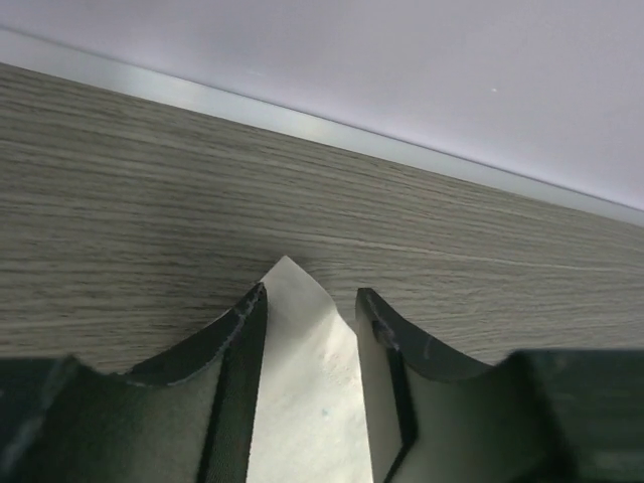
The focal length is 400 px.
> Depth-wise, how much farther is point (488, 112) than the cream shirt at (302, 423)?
Point (488, 112) is farther by 4.7 centimeters.
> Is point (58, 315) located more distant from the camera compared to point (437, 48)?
Nope
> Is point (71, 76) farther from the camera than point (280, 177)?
Nope
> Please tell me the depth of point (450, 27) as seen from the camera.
It's 17.0 centimeters away.
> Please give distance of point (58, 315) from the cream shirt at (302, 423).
~9.9 centimeters
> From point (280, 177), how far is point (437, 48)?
The distance is about 9.3 centimeters.
